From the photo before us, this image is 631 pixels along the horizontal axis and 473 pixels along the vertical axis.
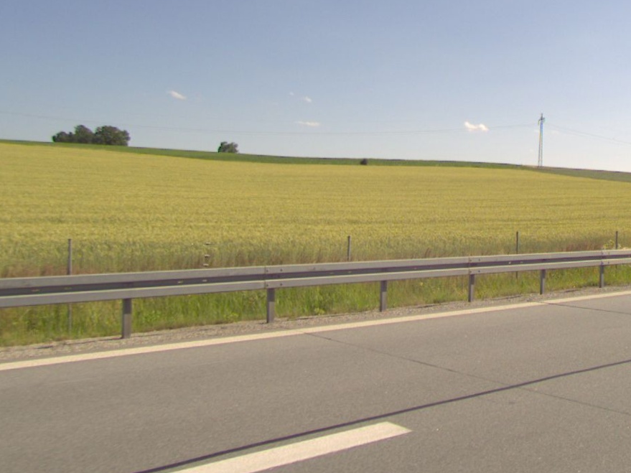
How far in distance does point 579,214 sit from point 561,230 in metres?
15.2

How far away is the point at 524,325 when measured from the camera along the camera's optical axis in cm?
945

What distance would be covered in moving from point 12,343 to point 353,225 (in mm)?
30097

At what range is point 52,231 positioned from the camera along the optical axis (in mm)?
28477

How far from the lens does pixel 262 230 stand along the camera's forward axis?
33075mm

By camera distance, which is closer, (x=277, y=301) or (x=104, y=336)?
(x=104, y=336)

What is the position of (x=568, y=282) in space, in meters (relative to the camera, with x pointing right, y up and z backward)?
(5.95, -1.05, -16.17)

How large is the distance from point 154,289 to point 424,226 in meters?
31.7

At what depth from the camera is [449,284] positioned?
602 inches

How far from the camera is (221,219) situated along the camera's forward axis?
123ft

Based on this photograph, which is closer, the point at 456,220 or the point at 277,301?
the point at 277,301

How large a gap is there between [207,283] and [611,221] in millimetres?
45625

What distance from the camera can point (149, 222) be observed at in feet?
110

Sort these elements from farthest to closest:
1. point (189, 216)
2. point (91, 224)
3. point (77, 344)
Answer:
point (189, 216), point (91, 224), point (77, 344)

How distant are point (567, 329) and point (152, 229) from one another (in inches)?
955

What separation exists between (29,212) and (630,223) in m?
37.3

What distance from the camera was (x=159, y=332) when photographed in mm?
9778

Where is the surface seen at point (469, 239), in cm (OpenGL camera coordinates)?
(776, -14, -3519)

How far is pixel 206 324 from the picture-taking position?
1079 centimetres

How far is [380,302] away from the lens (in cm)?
1309

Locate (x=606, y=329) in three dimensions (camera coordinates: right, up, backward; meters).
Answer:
(3.77, -1.17, -8.87)

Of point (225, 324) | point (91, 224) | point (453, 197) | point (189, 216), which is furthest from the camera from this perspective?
point (453, 197)

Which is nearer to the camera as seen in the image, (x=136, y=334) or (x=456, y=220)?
(x=136, y=334)
